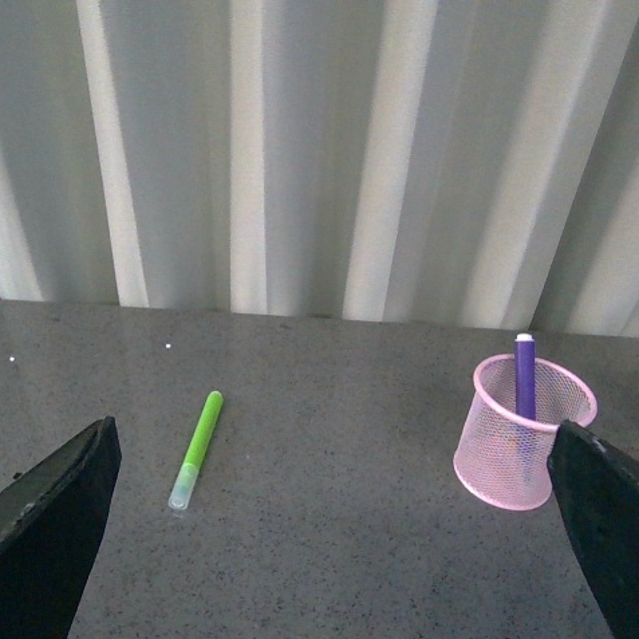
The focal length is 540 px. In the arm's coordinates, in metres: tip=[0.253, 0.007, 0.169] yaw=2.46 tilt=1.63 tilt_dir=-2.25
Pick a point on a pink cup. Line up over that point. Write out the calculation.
Pink cup: pixel (516, 432)
Spot straight below the gripper: below the image
Error right in the image ≈ 0.170 m
Error up in the image ≈ 0.233 m
Image right, in the arm's axes = (cos(yaw), sin(yaw)) = (cos(2.46), sin(2.46)) = (-0.777, 0.630)
Image up, in the arm's axes = (-sin(yaw), cos(yaw)) = (-0.630, -0.777)
Move = error right × image right + error up × image up = 0.170 × (-0.777, 0.630) + 0.233 × (-0.630, -0.777) = (-0.279, -0.074) m
Goal = tip + move = (0.253, 0.007) + (-0.279, -0.074) = (-0.026, -0.067) m
Distance to move = √((-0.279)² + (-0.074)²) = 0.289 m
Lined up to begin with (within 0.02 m)? 0.289 ≥ 0.02, so no
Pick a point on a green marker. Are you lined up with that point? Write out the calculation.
Green marker: pixel (197, 449)
Spot straight below the gripper: below the image
Error right in the image ≈ -0.073 m
Error up in the image ≈ 0.288 m
Image right, in the arm's axes = (cos(yaw), sin(yaw)) = (cos(2.46), sin(2.46)) = (-0.777, 0.630)
Image up, in the arm's axes = (-sin(yaw), cos(yaw)) = (-0.630, -0.777)
Move = error right × image right + error up × image up = -0.073 × (-0.777, 0.630) + 0.288 × (-0.630, -0.777) = (-0.125, -0.270) m
Goal = tip + move = (0.253, 0.007) + (-0.125, -0.270) = (0.128, -0.263) m
Distance to move = √((-0.125)² + (-0.270)²) = 0.298 m
Lined up (within 0.02 m)? 0.298 ≥ 0.02, so no
